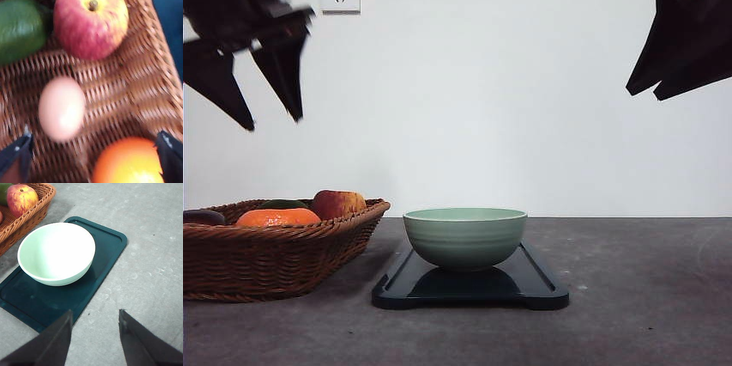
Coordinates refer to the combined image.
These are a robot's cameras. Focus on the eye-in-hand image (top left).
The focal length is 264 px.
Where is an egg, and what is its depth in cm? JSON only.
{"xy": [62, 108], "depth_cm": 24.0}
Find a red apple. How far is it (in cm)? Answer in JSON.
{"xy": [90, 17], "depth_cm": 22.3}
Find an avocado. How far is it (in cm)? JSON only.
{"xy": [7, 29], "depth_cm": 22.9}
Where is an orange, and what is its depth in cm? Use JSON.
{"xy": [132, 181], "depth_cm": 21.7}
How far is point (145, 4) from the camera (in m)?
0.255
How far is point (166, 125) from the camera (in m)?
0.255
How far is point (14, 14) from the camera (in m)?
0.232
